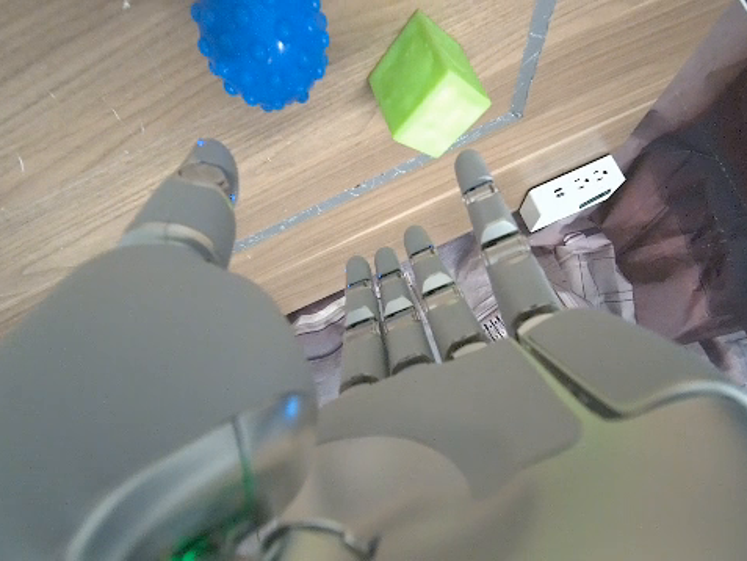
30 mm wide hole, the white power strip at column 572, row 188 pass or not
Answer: no
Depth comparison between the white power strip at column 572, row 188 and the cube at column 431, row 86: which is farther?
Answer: the white power strip
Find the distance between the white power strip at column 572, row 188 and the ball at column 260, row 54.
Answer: 513 mm
